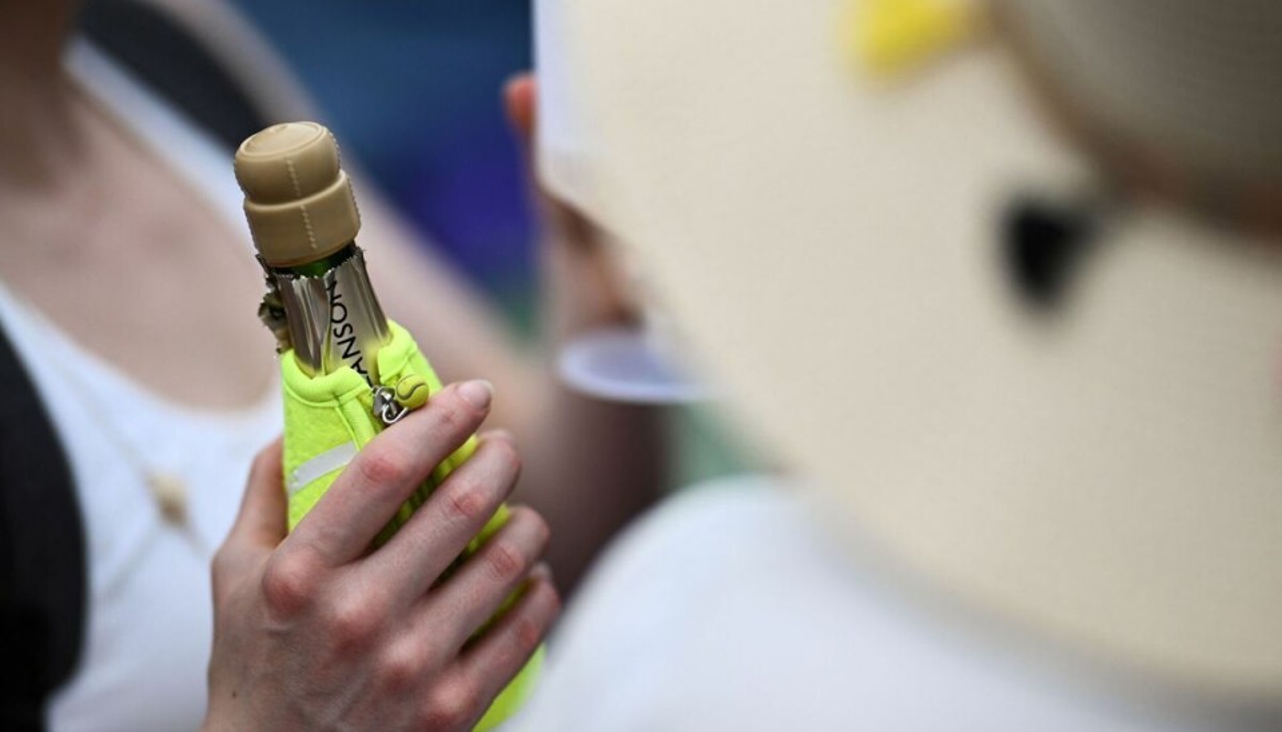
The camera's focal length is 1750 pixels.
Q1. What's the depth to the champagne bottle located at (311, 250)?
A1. 58.1 cm

